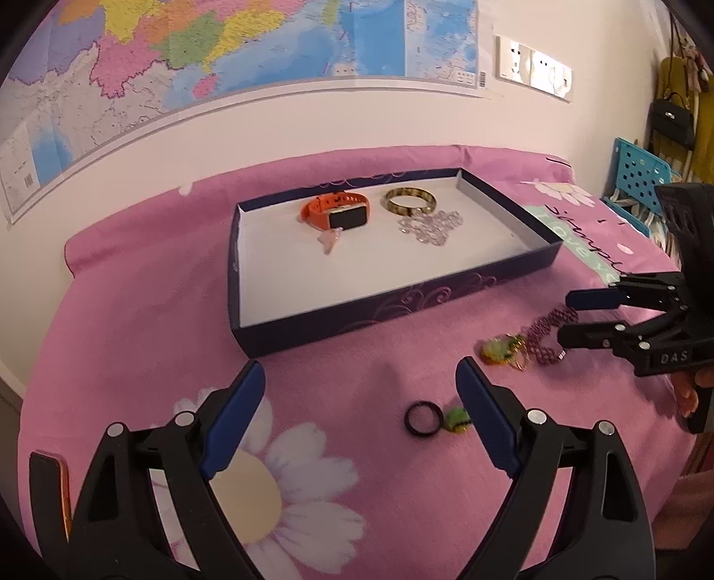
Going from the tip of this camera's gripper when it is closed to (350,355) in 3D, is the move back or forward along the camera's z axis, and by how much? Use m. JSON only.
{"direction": "forward", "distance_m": 0.043}

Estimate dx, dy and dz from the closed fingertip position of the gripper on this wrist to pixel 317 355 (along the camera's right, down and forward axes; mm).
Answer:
(-27, 9, 43)

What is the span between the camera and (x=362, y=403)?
149mm

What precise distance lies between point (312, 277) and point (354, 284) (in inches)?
1.46

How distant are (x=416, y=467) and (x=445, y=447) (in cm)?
2.0

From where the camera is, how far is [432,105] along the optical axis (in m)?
0.35

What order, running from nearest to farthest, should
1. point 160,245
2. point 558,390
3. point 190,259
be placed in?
point 558,390, point 190,259, point 160,245

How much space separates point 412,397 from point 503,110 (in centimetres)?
50.9

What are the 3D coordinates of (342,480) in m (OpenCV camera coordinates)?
(-0.009, 0.099, 0.116)

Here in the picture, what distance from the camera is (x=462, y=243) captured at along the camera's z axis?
0.26m

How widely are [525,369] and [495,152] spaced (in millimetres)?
422

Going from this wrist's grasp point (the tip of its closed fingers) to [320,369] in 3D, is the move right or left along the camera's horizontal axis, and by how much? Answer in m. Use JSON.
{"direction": "left", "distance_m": 0.024}

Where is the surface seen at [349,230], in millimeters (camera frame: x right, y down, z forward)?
(-10, -58, 274)

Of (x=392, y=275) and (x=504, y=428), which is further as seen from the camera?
(x=392, y=275)

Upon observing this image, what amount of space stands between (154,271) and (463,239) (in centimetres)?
33.8

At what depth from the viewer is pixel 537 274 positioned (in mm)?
226

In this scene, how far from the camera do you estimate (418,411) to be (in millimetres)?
143

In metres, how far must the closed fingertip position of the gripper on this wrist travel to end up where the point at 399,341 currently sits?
0.06

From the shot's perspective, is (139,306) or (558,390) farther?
(139,306)

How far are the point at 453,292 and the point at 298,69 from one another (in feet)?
1.09

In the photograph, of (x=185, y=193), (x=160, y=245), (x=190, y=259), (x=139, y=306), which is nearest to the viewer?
(x=139, y=306)

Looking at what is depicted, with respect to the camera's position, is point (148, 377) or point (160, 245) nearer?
point (148, 377)

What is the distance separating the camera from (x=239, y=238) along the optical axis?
0.26 metres

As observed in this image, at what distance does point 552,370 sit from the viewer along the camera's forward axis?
0.15 metres

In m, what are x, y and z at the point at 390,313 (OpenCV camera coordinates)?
(0.021, 0.017, 0.186)

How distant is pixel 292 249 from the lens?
0.26m

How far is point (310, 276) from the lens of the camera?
0.23 m
